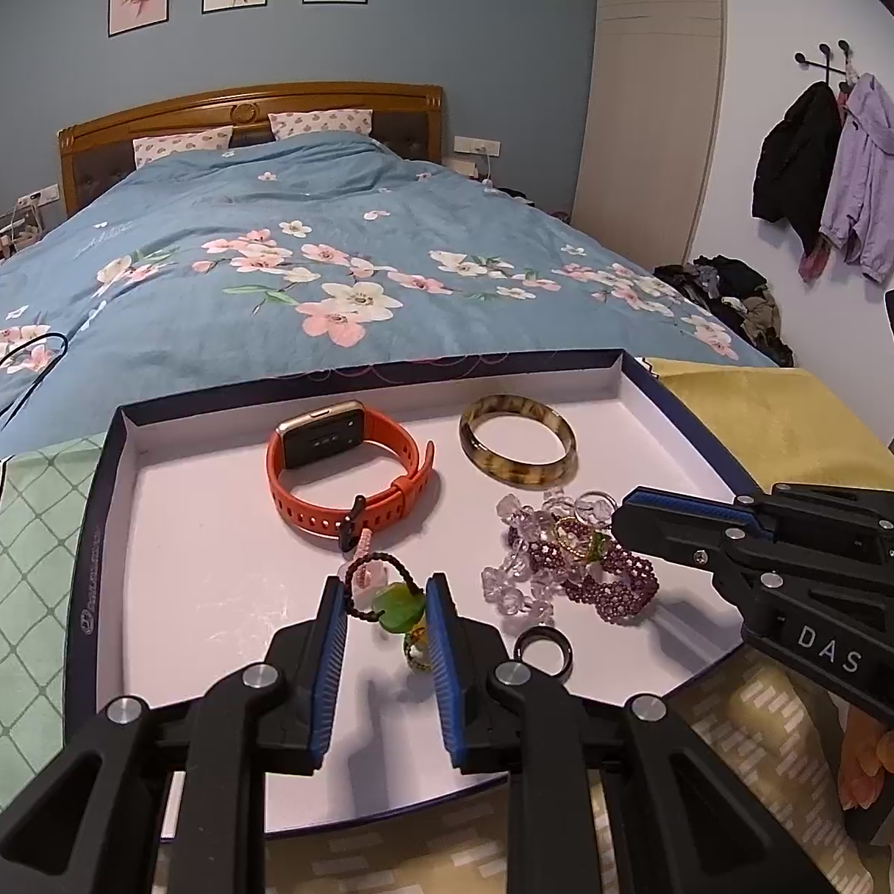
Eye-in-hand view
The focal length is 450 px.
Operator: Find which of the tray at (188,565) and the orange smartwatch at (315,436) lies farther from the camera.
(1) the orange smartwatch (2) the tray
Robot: 1
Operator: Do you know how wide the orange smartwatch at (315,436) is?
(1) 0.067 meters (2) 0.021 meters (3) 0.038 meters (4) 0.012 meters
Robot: 1
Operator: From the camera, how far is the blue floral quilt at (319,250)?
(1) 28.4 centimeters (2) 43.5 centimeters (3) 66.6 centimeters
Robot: 3
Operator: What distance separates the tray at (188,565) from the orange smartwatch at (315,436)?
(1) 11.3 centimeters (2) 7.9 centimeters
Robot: 2
